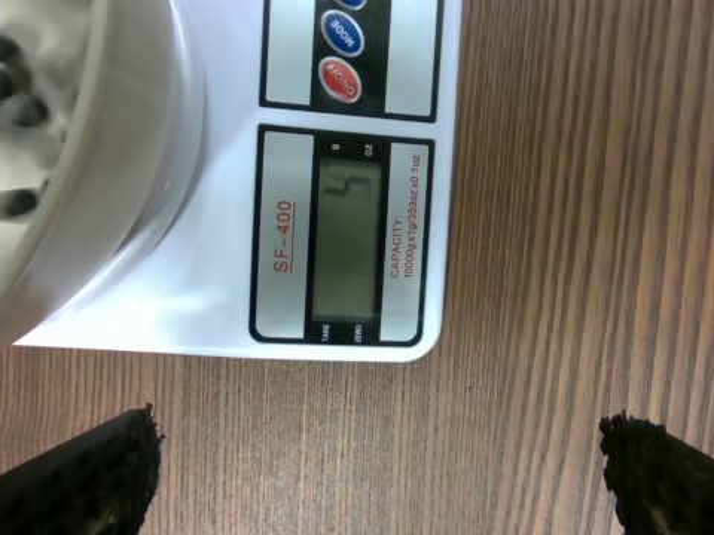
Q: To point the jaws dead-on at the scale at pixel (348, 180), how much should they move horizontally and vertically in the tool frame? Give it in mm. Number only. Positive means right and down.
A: -14, -30
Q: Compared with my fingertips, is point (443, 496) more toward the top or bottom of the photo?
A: bottom
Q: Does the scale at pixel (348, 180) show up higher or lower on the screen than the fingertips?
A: higher
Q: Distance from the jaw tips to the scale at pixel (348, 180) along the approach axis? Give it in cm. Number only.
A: 7.9
